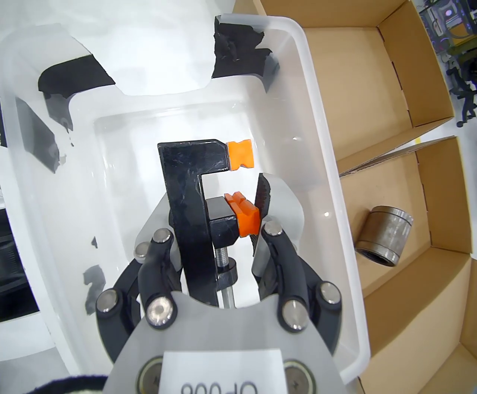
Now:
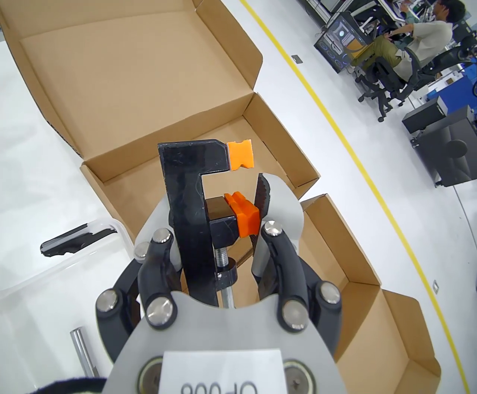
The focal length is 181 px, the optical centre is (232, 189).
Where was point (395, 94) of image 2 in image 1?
out of view
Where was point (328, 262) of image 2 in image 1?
[419, 220]
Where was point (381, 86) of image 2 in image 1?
[472, 88]
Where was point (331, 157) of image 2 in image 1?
hidden
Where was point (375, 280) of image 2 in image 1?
[466, 246]
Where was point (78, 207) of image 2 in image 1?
[203, 50]
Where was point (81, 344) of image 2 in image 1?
hidden
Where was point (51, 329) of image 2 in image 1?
[152, 168]
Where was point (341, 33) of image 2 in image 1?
[448, 13]
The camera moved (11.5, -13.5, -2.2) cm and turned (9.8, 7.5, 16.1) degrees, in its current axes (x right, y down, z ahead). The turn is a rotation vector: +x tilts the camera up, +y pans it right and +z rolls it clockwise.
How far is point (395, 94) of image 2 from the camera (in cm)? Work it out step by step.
Match in image 1: out of view, so can't triangulate
Estimated depth ≈ 195.8 cm
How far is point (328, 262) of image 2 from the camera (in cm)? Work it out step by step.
Match in image 1: (419, 220)
Lens distortion: too large to triangulate
Estimated depth ≈ 37.3 cm
